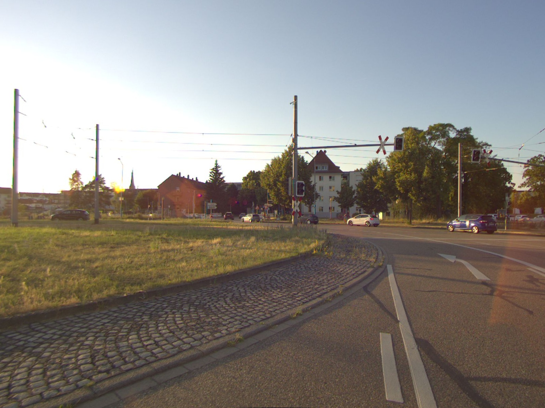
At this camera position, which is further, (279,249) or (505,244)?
(505,244)

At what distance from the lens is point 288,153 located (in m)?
54.5

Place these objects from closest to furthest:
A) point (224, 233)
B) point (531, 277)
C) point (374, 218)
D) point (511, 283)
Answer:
point (511, 283) < point (531, 277) < point (224, 233) < point (374, 218)

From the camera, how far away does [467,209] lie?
52.7 metres

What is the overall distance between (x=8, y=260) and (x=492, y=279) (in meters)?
10.1

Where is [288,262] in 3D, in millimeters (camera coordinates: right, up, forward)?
(389, -1384, 8234)

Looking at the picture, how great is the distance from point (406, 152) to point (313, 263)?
35.4 m

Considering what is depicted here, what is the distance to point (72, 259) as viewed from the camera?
725 centimetres

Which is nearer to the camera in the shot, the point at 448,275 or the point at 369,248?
the point at 448,275

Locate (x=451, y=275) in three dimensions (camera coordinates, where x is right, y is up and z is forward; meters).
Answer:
(3.95, -1.53, 7.34)

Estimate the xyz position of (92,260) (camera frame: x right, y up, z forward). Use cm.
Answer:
(-393, -118, 738)

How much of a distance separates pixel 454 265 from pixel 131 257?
27.0 ft

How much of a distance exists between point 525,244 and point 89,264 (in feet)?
55.3

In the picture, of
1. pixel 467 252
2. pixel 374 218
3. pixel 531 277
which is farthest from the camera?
pixel 374 218

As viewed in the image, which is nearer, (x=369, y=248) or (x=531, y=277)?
(x=531, y=277)

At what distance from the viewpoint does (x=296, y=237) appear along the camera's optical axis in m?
13.0

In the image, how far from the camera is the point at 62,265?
6619 mm

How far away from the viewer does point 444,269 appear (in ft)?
26.8

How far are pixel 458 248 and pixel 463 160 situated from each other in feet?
115

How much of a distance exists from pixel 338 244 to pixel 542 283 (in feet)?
20.8

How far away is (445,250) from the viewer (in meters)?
12.0

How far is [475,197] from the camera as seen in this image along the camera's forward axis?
5196 centimetres

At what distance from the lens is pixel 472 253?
1129 cm
